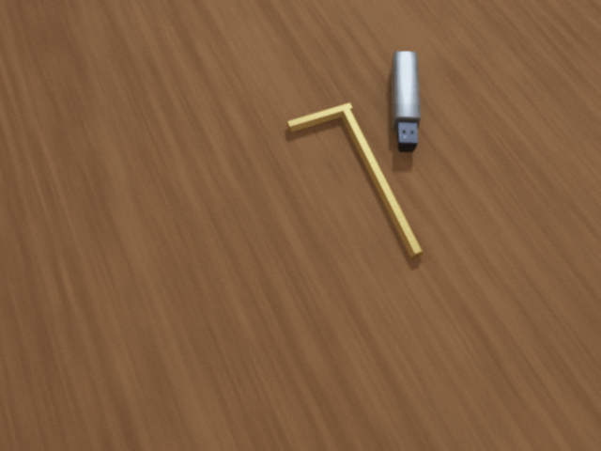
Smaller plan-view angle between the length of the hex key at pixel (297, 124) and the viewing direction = 20 deg
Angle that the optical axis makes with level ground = 63 deg
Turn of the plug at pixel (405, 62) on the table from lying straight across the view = 87 deg
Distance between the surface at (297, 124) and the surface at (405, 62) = 2.3 in
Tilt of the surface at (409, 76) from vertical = 90 deg
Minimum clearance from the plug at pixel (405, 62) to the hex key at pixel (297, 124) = 0.4 in
